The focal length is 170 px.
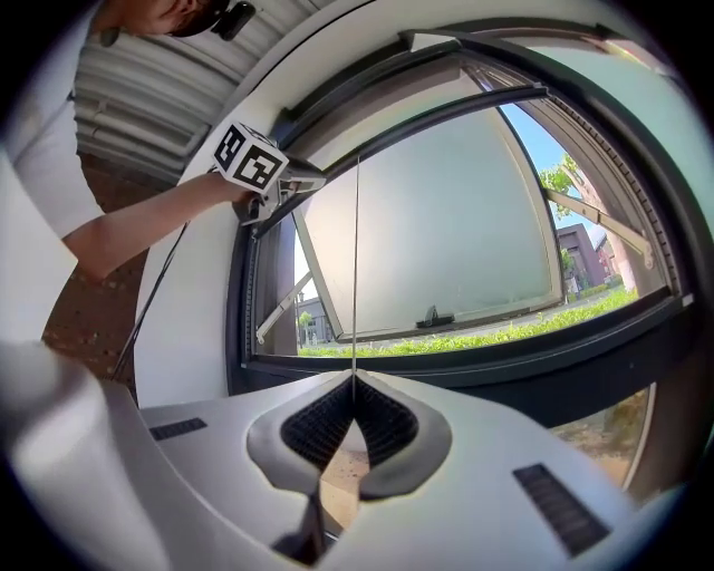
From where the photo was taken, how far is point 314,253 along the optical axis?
684 millimetres

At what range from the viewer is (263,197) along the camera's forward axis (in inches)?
9.10

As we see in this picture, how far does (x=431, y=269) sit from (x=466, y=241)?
134 mm

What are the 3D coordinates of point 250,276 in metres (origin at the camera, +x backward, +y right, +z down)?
(-0.445, -0.309, -0.033)

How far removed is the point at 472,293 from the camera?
1.472ft

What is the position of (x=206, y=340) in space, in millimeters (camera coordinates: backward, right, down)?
(-362, -410, 147)

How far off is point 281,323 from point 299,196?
40.3cm

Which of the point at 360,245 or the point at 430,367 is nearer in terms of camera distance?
the point at 430,367

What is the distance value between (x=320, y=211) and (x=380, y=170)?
27.6cm

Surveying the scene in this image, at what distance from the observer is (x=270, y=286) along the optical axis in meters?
0.520

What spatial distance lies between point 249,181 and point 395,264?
454mm

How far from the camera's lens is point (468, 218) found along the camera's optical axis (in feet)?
1.351

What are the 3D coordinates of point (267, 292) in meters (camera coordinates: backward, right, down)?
(-0.499, -0.283, 0.017)

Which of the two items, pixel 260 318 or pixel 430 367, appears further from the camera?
pixel 260 318

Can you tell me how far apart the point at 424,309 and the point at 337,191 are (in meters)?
0.522

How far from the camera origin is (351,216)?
0.575 metres

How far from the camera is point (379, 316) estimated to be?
0.605m

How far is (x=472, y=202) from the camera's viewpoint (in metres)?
0.395

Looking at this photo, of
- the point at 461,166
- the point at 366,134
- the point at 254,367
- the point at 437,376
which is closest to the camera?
the point at 437,376

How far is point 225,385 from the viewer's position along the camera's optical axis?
36.9 cm

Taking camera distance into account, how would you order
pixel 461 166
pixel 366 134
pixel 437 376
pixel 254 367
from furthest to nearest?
pixel 366 134, pixel 461 166, pixel 254 367, pixel 437 376

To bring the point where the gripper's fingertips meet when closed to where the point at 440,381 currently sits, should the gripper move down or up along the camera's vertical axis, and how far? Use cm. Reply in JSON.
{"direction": "down", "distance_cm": 4.2}

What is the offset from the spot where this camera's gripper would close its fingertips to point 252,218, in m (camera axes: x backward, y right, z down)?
(-0.163, -0.184, -0.180)

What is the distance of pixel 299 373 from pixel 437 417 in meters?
0.262

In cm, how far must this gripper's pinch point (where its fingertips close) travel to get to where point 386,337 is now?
49.3

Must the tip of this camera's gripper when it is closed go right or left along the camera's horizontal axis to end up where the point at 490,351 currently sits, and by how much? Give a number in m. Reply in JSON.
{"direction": "right", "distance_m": 0.143}
